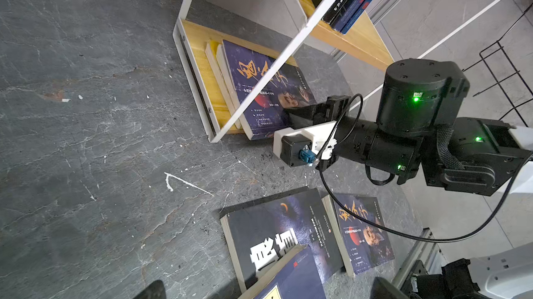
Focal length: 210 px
Of the navy book near (363, 241) and the dark book near (264, 228), how many sit further right in the photo than the dark book near (264, 228): one or none?
one
If you scanned the image starting at its right edge, which would you reach last, the dark book near (264, 228) or the navy book near (363, 241)?
the dark book
Which direction should the navy book near (363, 241) be pushed, away from the camera or toward the camera, so it ends up the same distance from the lens as the dark book near (264, 228)?
toward the camera
